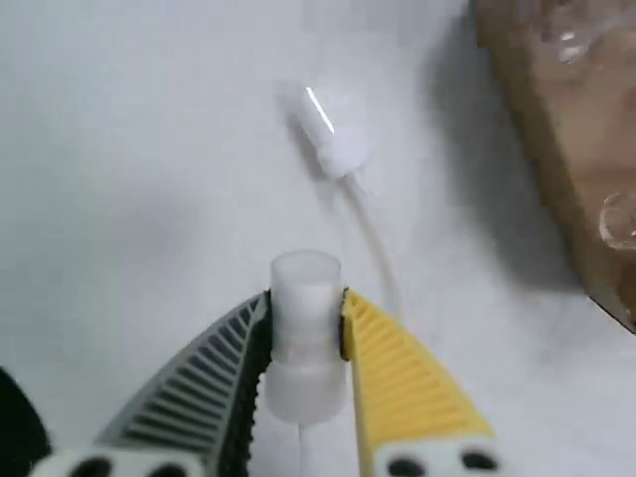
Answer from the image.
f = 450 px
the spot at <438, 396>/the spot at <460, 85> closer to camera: the spot at <438, 396>
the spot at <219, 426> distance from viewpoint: 8.4 cm
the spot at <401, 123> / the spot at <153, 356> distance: 19.4 cm
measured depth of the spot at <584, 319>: 23.8 cm
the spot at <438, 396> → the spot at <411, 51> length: 16.6 cm
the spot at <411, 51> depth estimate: 20.8 cm
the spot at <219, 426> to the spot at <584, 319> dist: 22.4 cm
